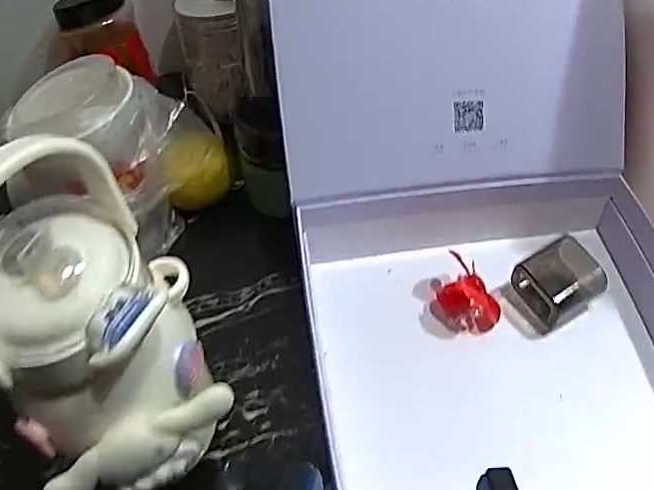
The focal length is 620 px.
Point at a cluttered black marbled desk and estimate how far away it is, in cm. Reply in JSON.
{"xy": [246, 338], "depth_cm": 38.2}
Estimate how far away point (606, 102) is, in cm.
36.8
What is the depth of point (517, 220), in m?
0.41
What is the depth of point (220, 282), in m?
0.41
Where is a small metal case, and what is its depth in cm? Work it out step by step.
Pixel: (557, 289)
Opposite edges: (523, 308), (590, 253)
Apparent size = sqrt((590 - 523)^2 + (308 - 253)^2) = 87 px
Actual size ≈ 5.6 cm
Depth = focal length * actual size / apparent size = 620 * 5.6 / 87 = 39.9 cm
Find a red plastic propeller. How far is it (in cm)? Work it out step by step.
Pixel: (463, 302)
Opposite edges: (443, 281), (493, 328)
Apparent size = sqrt((493 - 443)^2 + (328 - 281)^2) = 69 px
Actual size ≈ 4.3 cm
Depth = focal length * actual size / apparent size = 620 * 4.3 / 69 = 38.6 cm
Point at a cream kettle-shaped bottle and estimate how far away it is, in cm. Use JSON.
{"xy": [86, 338], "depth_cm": 21.0}
